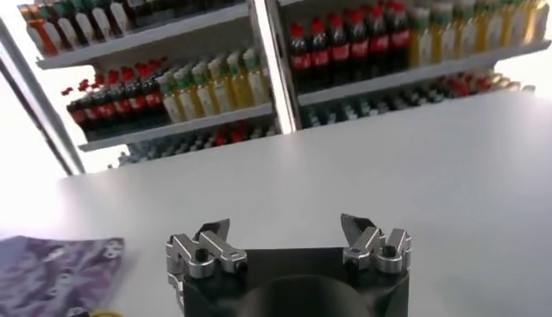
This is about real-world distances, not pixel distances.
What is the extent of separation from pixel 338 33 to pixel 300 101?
27.3cm

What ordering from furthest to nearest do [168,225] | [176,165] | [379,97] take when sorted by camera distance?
[379,97] > [176,165] > [168,225]

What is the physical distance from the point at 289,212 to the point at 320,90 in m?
0.79

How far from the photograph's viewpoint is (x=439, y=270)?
0.817 feet

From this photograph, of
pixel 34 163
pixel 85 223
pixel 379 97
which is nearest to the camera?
pixel 85 223

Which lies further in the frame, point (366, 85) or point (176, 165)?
point (366, 85)

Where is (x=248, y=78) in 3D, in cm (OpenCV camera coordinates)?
(-11.7, -32.0, 109.8)

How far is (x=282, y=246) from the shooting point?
0.32 metres

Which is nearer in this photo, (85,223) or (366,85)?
(85,223)

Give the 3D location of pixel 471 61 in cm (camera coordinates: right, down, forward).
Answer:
(67.1, -35.1, 99.0)

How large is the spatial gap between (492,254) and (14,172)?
9.818ft

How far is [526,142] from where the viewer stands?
38.2 centimetres

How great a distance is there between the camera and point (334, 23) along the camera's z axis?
3.352 ft

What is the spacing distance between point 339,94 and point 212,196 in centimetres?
77.6

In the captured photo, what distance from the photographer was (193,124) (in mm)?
1170

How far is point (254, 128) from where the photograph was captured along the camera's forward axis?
136.4 centimetres

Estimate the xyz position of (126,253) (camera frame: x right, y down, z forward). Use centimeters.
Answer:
(-20.2, 12.1, 37.5)

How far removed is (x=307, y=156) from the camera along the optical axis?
0.49 metres

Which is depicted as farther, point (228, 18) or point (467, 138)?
point (228, 18)

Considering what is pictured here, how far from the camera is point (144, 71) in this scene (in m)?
1.13

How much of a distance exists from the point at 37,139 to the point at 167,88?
1641mm

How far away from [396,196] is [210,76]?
98.3cm

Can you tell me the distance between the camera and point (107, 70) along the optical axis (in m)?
1.47
